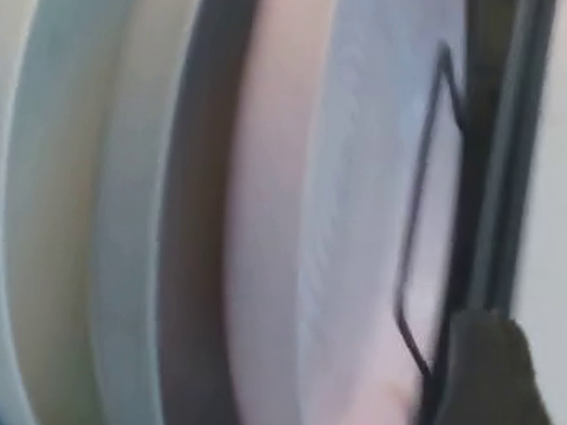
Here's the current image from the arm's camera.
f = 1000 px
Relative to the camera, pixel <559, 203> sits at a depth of 38 centimeters.
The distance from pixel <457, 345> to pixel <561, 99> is 31 centimeters.
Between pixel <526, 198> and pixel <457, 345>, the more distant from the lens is pixel <526, 198>.
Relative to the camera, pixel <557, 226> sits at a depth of 37 centimeters.
